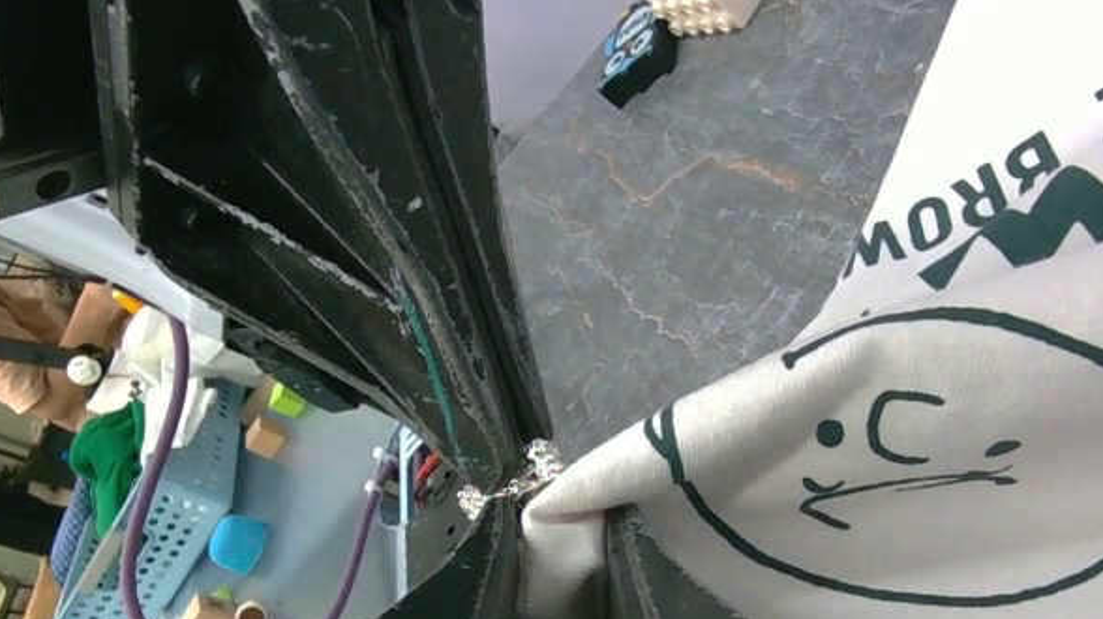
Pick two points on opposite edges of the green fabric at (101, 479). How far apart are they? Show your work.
Actual span ≈ 11.6 cm
Edges: (96, 531), (109, 413)
Span in pixels = √((109 − 96)² + (531 − 413)²) = 119 px
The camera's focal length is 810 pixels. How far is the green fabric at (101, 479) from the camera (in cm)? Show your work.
Distance = focal length × actual span / span in pixels = 810 × 11.6 / 119 = 79.0 cm
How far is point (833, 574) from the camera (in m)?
0.140
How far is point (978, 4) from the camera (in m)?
0.307
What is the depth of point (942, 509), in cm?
13.3
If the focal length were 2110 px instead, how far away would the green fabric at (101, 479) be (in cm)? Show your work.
Distance = focal length × actual span / span in pixels = 2110 × 11.6 / 119 = 205.7 cm
